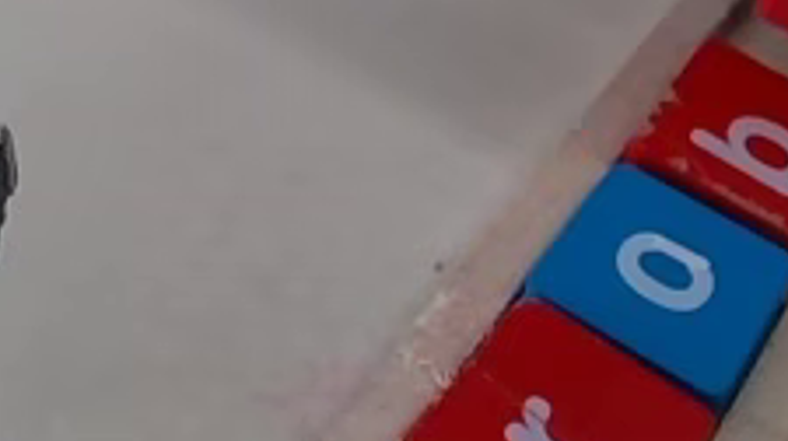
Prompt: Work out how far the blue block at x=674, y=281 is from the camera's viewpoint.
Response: ~19.4 cm

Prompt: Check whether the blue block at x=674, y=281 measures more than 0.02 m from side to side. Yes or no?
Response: yes

